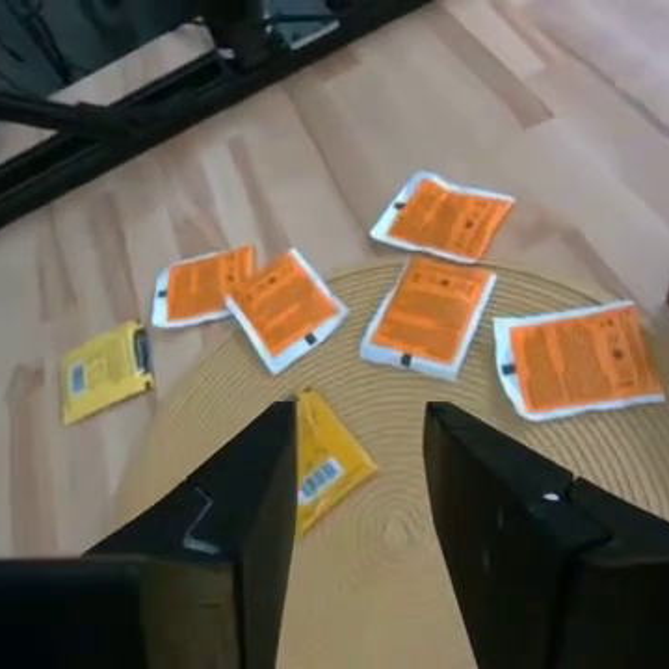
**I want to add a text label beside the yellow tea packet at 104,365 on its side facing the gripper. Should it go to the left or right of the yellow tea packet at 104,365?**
right

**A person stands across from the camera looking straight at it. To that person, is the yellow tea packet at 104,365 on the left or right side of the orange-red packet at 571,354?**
right

